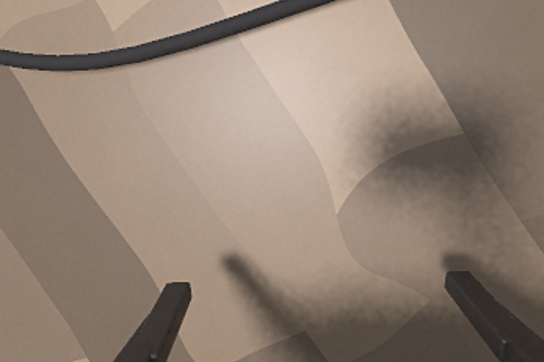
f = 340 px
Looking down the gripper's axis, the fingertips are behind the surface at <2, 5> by 6.5 cm.
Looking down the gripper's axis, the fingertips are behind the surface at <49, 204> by 5.1 cm.
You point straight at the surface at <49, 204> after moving 12.1 cm left and 1.0 cm up.
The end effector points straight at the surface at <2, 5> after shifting 13.4 cm left and 9.8 cm up.
